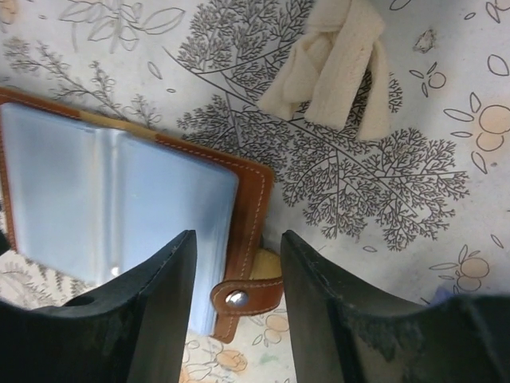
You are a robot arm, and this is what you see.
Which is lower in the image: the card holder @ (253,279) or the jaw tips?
The card holder @ (253,279)
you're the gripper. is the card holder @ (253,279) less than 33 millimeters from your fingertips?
Yep
